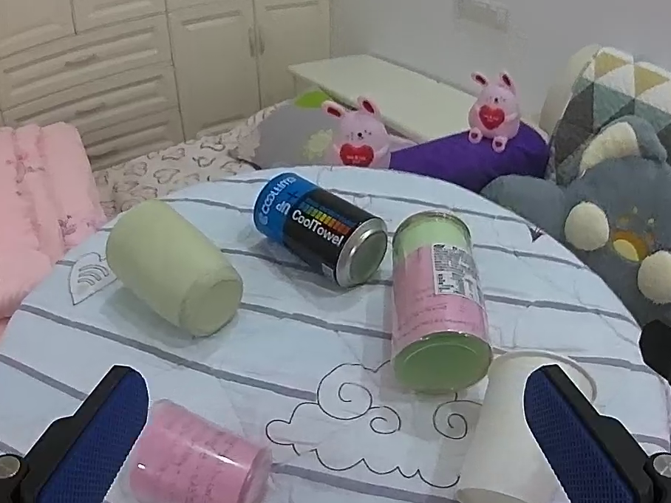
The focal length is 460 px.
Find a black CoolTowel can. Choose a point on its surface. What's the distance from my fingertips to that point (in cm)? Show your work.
Where the fingertips would meet: pixel (331, 356), depth ≈ 13.1 cm
Black CoolTowel can: pixel (321, 225), depth ≈ 36.1 cm
Forward = object depth - fingertip depth = 36.1 - 13.1 = 23.0 cm
Right of the fingertips ≈ -0.8 cm
Down from the fingertips ≈ -4.5 cm
Distance = sqrt(forward^2 + right^2 + down^2) = sqrt(23.0^2 + (-0.8)^2 + (-4.5)^2) = 23.4 cm
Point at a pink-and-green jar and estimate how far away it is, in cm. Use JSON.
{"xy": [440, 299], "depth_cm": 28.0}
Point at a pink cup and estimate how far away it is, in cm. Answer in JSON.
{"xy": [199, 473], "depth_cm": 19.7}
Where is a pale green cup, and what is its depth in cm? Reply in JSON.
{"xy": [174, 269], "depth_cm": 31.2}
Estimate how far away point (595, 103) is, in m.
0.85
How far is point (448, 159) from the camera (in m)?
0.86
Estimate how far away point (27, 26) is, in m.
1.34
